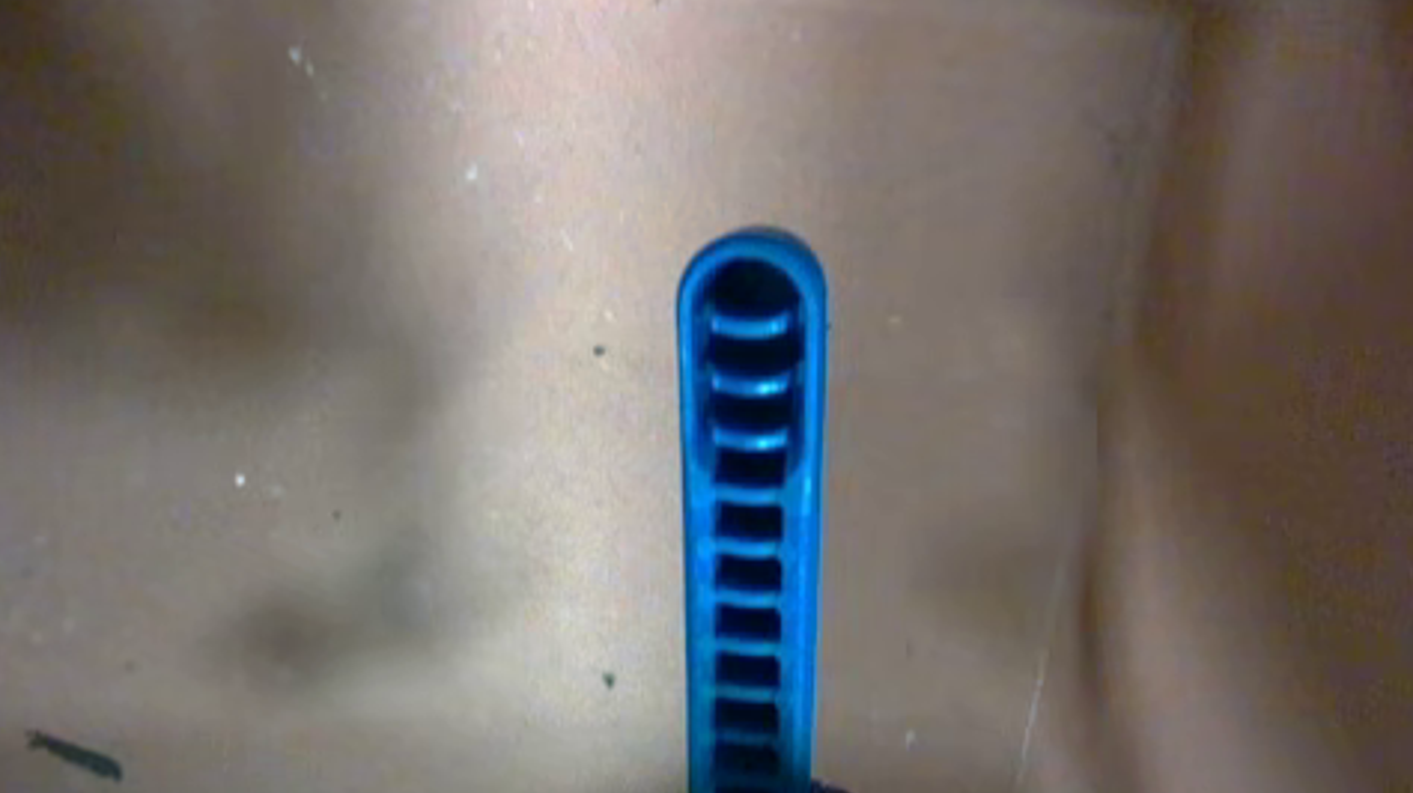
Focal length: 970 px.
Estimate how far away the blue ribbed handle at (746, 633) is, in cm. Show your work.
Actual size ~ 1.0 cm
Endpoints: (690, 633), (815, 633)
Size in the image = 815 - 690 = 125 px
Distance from the camera = focal length * actual size / size in the image = 970 * 1.0 / 125 = 7.8 cm
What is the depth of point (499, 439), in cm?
14.6
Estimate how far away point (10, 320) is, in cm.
13.7
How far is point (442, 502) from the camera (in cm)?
14.9
